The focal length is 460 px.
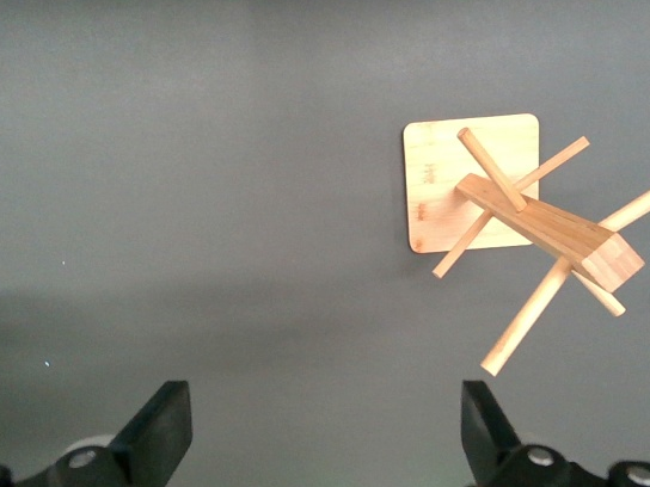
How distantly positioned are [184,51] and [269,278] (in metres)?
0.294

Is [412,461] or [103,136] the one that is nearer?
[103,136]

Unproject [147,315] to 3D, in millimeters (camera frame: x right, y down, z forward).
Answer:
(-237, 96, 631)

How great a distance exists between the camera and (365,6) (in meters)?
0.521

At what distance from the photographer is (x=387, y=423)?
647 mm

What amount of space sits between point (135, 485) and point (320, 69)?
1.643ft

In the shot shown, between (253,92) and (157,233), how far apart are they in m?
0.218

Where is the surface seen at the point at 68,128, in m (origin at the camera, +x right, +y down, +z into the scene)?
(-0.315, -0.142, 0.579)

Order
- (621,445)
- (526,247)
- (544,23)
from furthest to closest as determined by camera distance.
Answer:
(621,445) > (526,247) > (544,23)

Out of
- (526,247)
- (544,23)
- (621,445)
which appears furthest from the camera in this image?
(621,445)

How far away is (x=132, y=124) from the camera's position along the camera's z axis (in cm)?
57.2

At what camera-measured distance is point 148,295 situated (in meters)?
0.624

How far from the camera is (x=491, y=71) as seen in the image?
528 mm

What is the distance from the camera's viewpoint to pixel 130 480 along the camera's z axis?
11.7 centimetres

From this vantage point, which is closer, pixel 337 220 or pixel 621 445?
pixel 337 220

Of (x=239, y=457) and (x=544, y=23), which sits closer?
(x=544, y=23)

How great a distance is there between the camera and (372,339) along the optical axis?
2.029 feet

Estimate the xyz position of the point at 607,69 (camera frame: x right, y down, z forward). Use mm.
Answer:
(331, -204, 518)

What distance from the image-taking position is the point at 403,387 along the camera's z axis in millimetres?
632

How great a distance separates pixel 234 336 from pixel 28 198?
31.7 cm

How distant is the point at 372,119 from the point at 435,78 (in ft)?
0.290

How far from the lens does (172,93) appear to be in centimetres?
56.0

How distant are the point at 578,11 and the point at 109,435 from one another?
0.825 m
